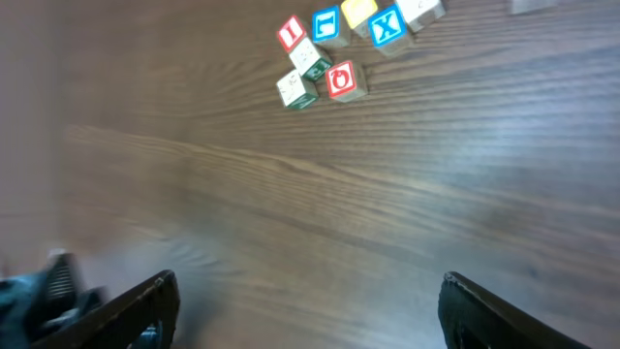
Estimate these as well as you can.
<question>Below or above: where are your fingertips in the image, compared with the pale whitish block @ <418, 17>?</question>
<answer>Below</answer>
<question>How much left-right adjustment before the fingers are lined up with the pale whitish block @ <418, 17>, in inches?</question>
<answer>Right: 3.8 inches</answer>
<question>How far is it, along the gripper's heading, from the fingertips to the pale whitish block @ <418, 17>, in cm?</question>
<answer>About 23.2 centimetres</answer>
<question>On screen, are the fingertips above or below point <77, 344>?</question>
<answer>Above</answer>
